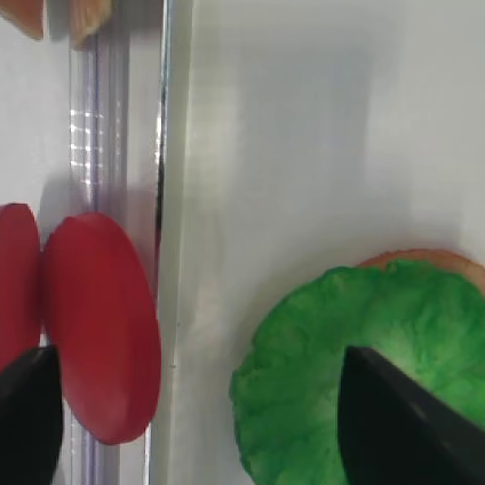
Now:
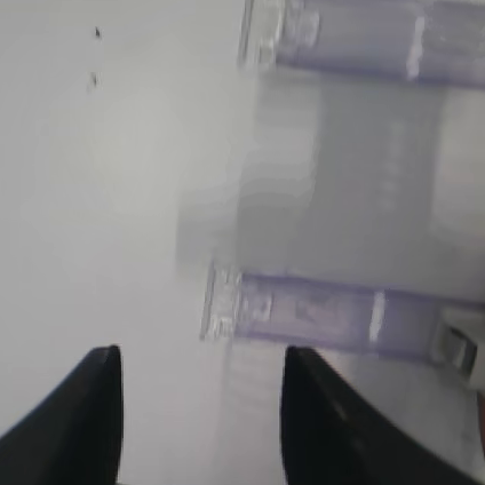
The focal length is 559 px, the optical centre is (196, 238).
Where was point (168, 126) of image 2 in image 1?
out of view
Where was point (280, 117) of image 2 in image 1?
out of view
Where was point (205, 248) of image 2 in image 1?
out of view
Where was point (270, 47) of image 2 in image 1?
out of view
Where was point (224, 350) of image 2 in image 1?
out of view
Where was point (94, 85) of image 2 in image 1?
out of view
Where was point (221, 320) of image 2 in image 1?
out of view
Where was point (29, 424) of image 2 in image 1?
on the gripper
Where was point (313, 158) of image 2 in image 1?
out of view
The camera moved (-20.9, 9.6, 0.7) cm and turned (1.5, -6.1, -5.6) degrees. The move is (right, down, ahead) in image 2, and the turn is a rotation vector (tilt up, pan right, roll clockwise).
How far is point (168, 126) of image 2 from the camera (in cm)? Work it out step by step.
In image 1: out of view, so can't triangulate
Estimated depth: about 25.0 cm
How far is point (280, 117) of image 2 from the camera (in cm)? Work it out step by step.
In image 1: out of view, so can't triangulate
Estimated depth: about 24.5 cm
